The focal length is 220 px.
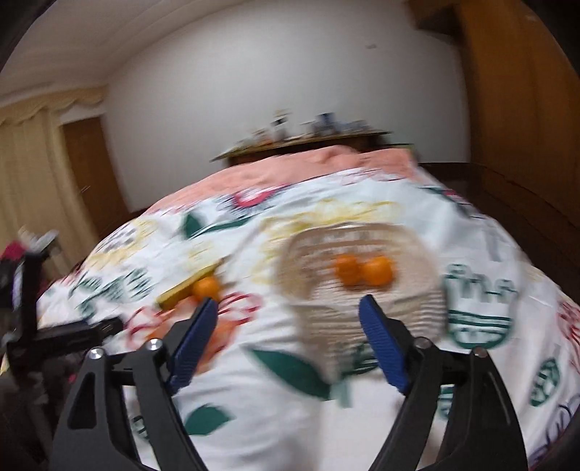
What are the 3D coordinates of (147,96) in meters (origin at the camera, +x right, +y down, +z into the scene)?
(-2.122, -2.134, 2.333)

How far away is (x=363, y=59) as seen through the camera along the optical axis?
1.945 metres

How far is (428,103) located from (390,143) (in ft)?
2.718

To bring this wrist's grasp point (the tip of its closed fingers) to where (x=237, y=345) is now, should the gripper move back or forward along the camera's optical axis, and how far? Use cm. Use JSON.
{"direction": "forward", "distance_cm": 7.0}

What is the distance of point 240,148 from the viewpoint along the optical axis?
2.622m

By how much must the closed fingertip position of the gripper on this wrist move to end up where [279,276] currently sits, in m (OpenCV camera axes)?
(-0.011, 0.004, 0.109)

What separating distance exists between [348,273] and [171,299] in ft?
0.771

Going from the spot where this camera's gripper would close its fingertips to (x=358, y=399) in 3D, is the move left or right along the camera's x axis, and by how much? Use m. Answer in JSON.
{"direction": "right", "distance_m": 0.054}

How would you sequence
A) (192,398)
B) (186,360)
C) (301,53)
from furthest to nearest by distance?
(301,53)
(192,398)
(186,360)

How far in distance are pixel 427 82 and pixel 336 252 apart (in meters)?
3.127

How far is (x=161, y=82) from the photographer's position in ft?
7.303

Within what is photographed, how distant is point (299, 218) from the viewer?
399mm

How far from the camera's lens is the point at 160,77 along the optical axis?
218.8 centimetres

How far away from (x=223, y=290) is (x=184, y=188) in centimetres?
134.0

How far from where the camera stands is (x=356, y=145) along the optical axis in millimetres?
2221

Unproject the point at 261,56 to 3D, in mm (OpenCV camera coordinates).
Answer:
(-330, -2246, 2061)

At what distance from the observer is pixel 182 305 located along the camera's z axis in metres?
0.231

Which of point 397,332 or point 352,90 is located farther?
point 352,90

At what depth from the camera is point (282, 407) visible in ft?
0.457

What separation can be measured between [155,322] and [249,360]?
0.167 m

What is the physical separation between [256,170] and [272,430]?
0.948 meters

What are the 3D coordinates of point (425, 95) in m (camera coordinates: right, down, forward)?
(1.765, -1.848, 2.028)

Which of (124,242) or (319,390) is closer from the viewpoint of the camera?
(319,390)

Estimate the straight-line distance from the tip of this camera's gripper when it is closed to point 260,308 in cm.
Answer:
12.4

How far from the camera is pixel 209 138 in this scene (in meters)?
2.663

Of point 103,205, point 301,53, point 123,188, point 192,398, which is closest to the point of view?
point 192,398
